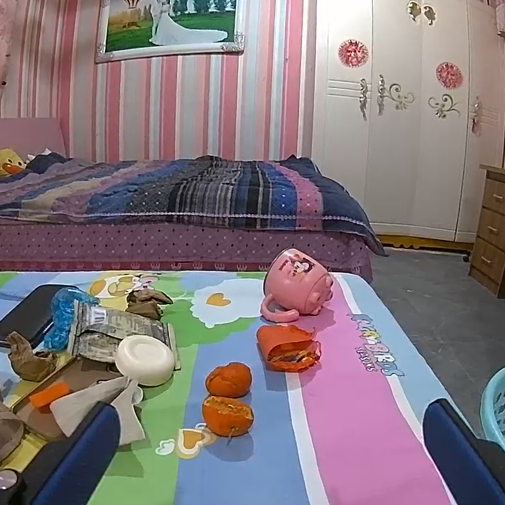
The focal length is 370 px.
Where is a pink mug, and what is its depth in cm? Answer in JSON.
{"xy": [299, 283], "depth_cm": 47.0}
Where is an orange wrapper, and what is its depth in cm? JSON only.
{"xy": [286, 348], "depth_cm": 38.0}
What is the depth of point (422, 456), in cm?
26.7
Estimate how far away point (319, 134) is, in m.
2.368
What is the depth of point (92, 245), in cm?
122.0
